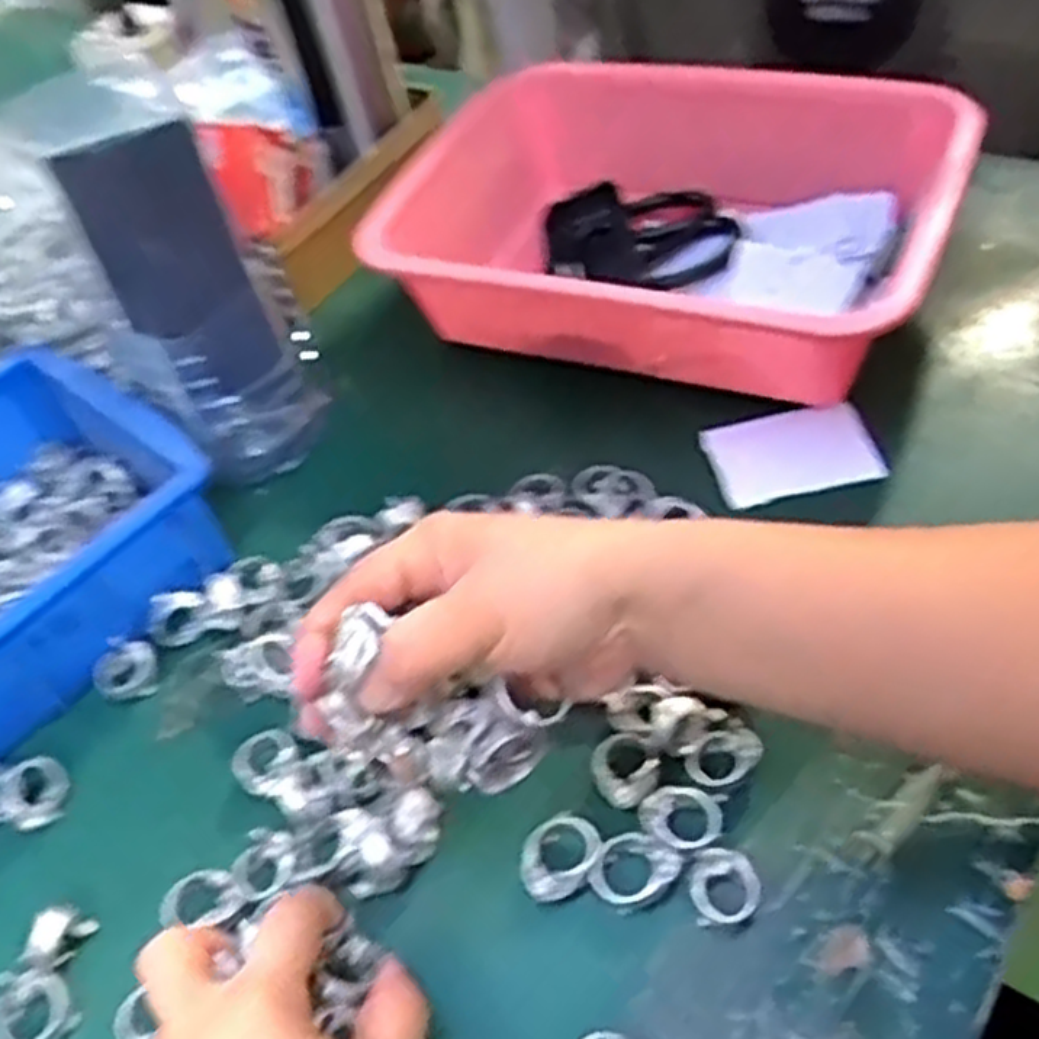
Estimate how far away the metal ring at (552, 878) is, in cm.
41.6
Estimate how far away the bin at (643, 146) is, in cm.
60.3
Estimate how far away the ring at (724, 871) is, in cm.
39.8
